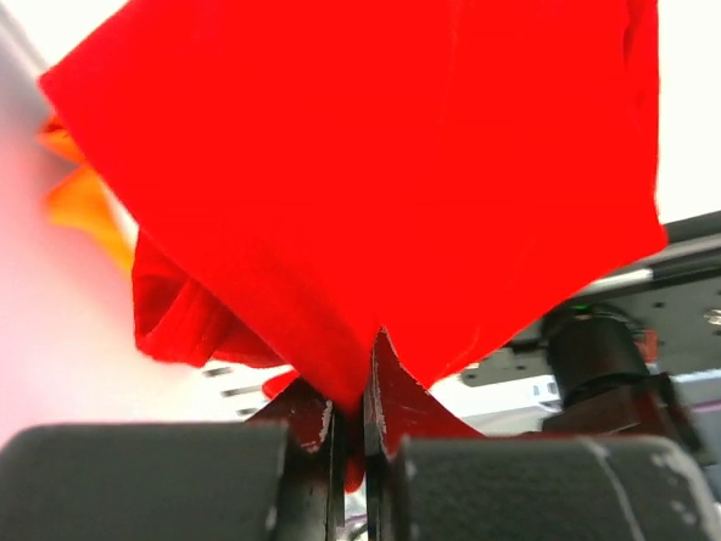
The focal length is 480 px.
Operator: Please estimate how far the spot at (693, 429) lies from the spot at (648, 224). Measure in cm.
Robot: 11.1
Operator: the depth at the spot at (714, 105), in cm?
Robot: 25.4
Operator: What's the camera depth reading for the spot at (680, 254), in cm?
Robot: 31.3
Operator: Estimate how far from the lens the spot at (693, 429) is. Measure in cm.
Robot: 23.2
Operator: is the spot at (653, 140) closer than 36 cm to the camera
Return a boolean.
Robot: true
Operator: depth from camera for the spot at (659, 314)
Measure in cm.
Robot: 33.3
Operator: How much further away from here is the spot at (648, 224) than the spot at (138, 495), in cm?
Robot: 23.8
